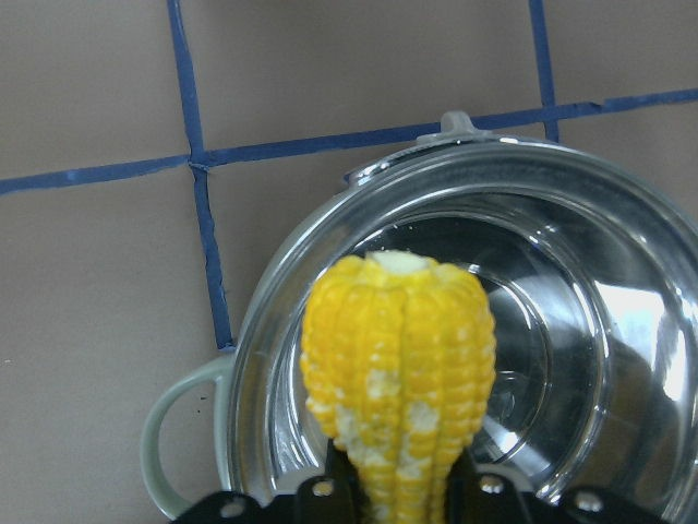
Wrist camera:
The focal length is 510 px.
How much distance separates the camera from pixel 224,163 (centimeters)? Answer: 33.1 cm
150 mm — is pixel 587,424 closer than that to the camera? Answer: no
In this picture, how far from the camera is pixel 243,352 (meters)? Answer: 0.201 m
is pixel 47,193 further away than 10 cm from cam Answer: yes
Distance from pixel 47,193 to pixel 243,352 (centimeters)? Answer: 20.8 cm
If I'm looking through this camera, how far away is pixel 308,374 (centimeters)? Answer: 12.9 cm
